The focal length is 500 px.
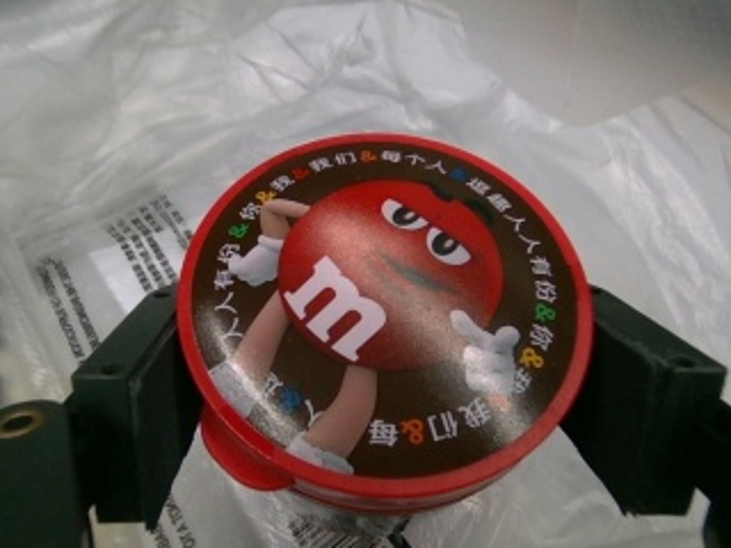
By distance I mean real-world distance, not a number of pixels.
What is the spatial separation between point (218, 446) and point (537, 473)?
0.390 feet

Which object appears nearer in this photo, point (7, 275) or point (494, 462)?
point (494, 462)

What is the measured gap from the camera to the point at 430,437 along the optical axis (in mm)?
69

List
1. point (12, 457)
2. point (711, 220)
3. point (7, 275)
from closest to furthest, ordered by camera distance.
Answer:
point (12, 457)
point (7, 275)
point (711, 220)

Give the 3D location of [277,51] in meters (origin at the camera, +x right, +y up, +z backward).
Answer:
(-0.040, 0.100, -0.220)

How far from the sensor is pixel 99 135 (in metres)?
0.180

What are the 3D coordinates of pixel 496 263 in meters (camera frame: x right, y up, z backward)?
(0.021, 0.002, -0.083)

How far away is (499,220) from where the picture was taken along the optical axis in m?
0.087

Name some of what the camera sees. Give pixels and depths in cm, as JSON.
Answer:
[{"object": "candy tub", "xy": [384, 318], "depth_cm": 7.6}]

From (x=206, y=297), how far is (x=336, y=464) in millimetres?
32

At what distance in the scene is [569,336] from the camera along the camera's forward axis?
0.254 ft

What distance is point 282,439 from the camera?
6.7 centimetres

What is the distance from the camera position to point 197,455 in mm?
162

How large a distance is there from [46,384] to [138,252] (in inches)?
3.57

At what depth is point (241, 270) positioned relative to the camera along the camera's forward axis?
79mm

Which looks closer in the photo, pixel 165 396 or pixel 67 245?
pixel 165 396

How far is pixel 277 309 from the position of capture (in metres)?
0.076
